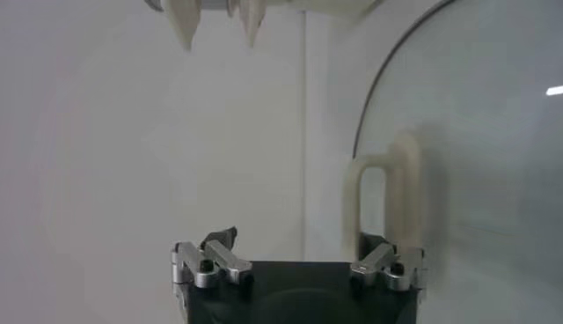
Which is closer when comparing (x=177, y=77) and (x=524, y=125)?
(x=524, y=125)

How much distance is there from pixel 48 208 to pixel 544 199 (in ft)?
2.342

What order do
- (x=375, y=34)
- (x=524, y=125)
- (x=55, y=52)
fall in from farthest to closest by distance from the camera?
(x=55, y=52)
(x=375, y=34)
(x=524, y=125)

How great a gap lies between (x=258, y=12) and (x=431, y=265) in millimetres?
244

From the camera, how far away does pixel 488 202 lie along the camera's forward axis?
0.559ft

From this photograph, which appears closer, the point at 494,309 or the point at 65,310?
the point at 494,309

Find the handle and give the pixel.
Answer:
(383, 198)

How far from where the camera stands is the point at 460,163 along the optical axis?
0.191 m

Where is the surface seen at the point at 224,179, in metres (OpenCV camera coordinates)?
(-0.116, 0.032, 0.581)

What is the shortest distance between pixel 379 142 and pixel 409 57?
83mm

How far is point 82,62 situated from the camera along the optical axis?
0.540 m

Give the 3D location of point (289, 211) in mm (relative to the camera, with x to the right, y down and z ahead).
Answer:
(14, 100, 598)

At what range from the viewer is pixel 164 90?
1.833ft

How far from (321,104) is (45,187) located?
1.782 feet

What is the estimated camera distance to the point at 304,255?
0.593 m

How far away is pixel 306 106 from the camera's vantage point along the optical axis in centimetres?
56.6

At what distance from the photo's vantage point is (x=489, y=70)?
167mm

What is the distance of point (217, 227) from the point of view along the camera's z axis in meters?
0.585
